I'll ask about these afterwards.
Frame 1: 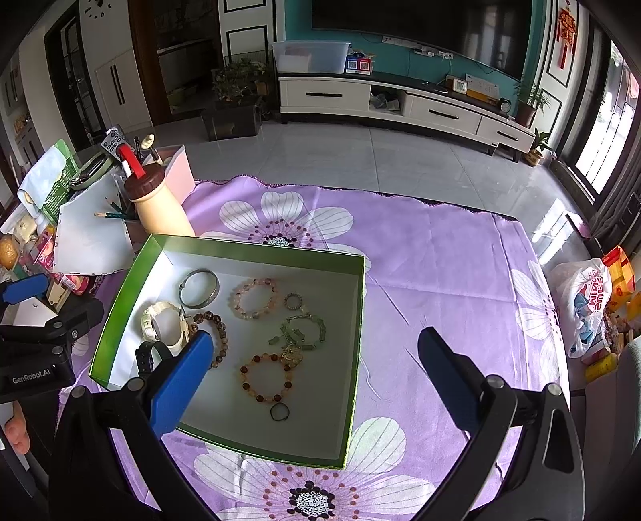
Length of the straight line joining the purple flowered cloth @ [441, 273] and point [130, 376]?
~45.5 cm
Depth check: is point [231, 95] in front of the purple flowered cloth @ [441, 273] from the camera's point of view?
nope
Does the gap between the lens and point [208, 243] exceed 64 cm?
nope
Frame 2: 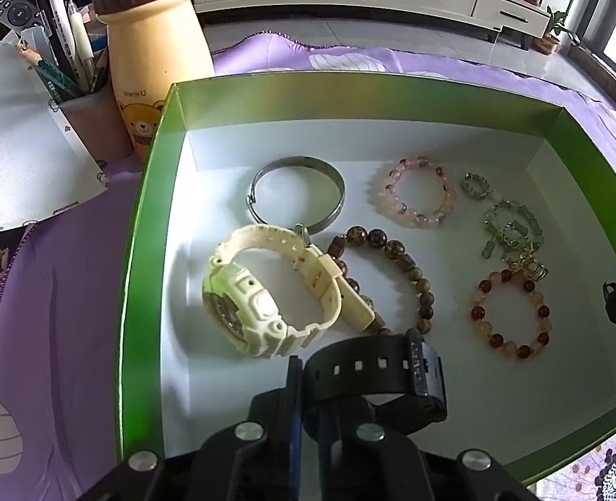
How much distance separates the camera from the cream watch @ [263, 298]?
~13.2 cm
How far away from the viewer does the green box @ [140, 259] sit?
~11.2 cm
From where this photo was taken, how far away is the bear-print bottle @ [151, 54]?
~15.6 cm
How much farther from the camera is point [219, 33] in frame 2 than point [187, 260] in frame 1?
100.1 cm
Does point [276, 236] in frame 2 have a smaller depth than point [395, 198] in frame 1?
yep
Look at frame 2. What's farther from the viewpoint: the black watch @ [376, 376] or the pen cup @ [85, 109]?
the pen cup
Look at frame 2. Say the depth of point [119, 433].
~7.3 cm
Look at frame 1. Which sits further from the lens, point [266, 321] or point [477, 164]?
point [477, 164]
